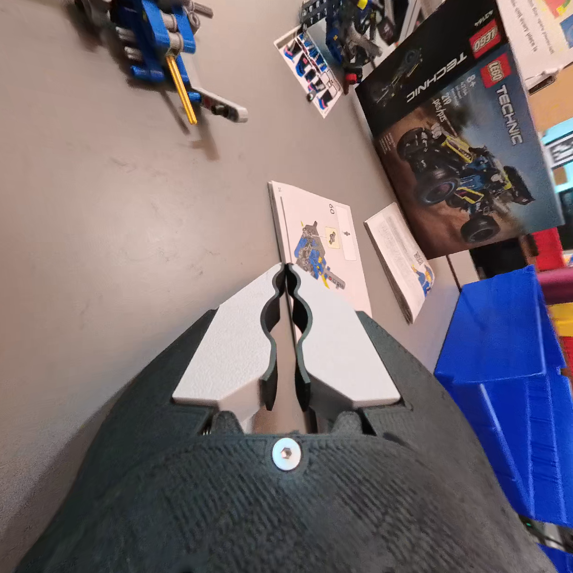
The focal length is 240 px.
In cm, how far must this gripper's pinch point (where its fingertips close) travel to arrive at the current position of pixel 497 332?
32.6

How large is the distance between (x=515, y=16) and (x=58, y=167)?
49.4 cm

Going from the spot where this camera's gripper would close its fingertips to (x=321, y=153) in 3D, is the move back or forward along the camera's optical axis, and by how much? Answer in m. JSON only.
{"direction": "forward", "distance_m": 0.091}

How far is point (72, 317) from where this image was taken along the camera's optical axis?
9.9 cm

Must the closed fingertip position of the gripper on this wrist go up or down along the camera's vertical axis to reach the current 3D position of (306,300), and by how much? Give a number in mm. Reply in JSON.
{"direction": "down", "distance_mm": 20}

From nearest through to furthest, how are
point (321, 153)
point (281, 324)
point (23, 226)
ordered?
point (23, 226)
point (281, 324)
point (321, 153)

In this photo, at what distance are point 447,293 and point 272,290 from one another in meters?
0.414

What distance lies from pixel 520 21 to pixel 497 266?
1481mm

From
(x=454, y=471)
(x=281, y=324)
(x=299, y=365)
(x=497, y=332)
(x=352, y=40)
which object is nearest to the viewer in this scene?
(x=454, y=471)

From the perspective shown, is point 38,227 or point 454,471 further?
point 38,227

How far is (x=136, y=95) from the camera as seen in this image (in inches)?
5.28

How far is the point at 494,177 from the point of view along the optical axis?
0.274 m

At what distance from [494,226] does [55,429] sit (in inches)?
16.47

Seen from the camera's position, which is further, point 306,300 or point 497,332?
point 497,332

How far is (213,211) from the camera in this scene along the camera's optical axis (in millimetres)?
151

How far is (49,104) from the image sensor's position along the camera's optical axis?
0.108 m

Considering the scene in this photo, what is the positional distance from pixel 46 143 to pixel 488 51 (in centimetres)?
36.5

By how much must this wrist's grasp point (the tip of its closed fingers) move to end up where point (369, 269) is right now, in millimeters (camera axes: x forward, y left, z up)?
(106, -89, 4)

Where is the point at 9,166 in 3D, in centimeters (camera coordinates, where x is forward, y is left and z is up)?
(9.5, 11.0, 4.7)

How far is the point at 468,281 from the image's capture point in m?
0.517

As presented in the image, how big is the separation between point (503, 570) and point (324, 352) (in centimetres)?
5.1

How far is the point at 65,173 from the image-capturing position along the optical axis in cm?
10.7

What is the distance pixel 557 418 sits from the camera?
1.220 feet

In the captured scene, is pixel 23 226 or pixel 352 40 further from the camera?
pixel 352 40

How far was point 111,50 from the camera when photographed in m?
0.130

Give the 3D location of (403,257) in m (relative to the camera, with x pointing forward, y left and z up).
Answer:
(0.305, -0.148, 0.037)

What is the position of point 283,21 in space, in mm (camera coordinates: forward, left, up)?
(245, 3, 270)
